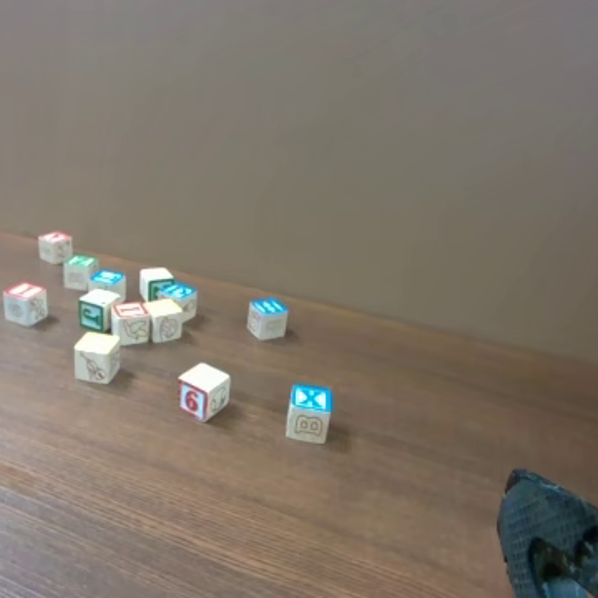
- Left or right of the gripper: the cube located at (203, 381)?
= left
- Along the approach direction, how far is the cube located at (203, 381) past the fingertips, in millimeters? Number only.
= 278
